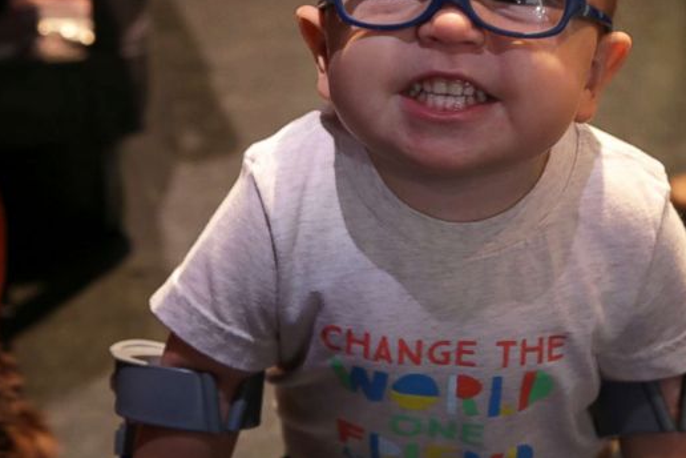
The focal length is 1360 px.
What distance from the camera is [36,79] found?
163cm

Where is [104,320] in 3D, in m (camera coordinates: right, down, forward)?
(-0.28, 0.11, 1.62)

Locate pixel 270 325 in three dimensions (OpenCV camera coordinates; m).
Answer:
(-0.05, 0.06, 0.89)

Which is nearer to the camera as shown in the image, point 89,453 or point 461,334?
point 461,334

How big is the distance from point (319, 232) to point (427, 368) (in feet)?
0.36

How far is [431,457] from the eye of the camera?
93cm

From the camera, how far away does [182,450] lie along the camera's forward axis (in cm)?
89

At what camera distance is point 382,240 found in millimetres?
853

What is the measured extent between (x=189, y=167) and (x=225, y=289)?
1103 millimetres

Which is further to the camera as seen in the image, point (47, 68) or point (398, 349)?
point (47, 68)

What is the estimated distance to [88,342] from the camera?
5.18 ft

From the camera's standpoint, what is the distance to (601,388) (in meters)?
0.93

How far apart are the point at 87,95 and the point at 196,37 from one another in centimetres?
75

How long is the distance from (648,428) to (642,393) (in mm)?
23

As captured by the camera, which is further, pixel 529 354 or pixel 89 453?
pixel 89 453

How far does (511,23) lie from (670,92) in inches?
58.2

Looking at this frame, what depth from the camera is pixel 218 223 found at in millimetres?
884

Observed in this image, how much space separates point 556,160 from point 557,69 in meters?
0.11

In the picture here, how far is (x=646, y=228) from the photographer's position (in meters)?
0.87

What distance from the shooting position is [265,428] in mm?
1412

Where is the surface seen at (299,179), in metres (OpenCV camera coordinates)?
(-0.03, -0.03, 0.87)
